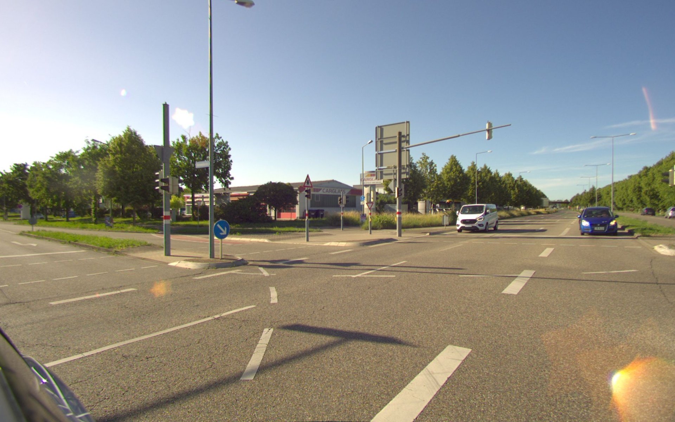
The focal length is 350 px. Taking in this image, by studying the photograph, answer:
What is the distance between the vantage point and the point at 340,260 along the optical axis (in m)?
11.6

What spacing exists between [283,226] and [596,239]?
25.5 m

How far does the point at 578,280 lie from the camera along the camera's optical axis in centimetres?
756

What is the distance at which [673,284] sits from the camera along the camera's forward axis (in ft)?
22.8

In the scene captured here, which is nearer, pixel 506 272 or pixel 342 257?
pixel 506 272

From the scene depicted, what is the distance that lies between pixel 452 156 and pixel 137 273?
2205 inches

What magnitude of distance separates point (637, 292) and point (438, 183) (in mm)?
41202

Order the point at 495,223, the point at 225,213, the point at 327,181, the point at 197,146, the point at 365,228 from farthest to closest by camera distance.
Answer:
the point at 327,181 > the point at 197,146 > the point at 225,213 > the point at 365,228 > the point at 495,223

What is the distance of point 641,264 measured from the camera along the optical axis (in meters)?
9.46

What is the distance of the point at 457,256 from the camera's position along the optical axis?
38.9ft

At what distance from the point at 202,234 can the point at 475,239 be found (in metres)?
22.0

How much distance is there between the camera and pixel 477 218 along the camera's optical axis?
77.0 feet

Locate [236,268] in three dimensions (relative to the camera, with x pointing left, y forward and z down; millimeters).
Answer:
(2883, 10606, 1718)

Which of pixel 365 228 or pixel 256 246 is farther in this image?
pixel 365 228

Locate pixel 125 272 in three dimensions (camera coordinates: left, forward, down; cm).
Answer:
(586, 995, 171)

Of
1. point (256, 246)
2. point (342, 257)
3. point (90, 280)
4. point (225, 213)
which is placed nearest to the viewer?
point (90, 280)

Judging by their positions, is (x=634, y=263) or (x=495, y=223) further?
(x=495, y=223)

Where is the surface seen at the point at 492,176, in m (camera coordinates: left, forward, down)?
(-34.55, 75.86, -7.03)

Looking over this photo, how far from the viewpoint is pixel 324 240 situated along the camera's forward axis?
2071cm

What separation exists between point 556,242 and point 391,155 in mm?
10034

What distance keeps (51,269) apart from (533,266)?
45.3 ft

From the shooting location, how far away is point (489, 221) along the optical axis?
24252 millimetres

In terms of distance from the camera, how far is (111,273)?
9715 mm
